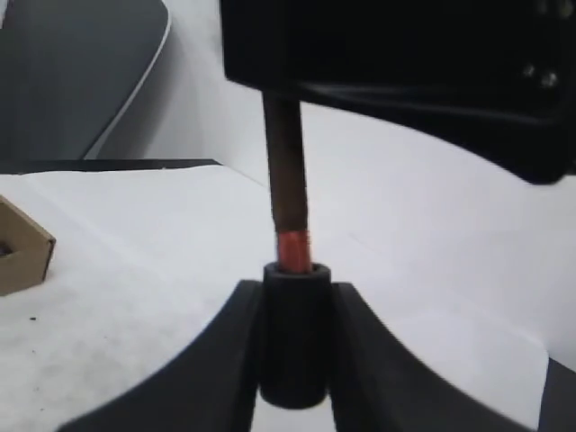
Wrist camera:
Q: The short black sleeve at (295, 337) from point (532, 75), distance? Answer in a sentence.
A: The Euclidean distance from the short black sleeve at (295, 337) to point (532, 75) measures 7.7 centimetres.
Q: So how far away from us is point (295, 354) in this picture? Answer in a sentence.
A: The camera depth at point (295, 354) is 10.8 centimetres.
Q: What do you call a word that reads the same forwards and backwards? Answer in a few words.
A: a palindrome
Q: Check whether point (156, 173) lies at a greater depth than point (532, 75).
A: Yes
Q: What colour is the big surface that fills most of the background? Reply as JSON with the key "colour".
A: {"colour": "white"}
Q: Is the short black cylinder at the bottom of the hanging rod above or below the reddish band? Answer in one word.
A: Below
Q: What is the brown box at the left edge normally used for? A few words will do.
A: storing or carrying things
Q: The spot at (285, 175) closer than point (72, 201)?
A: Yes
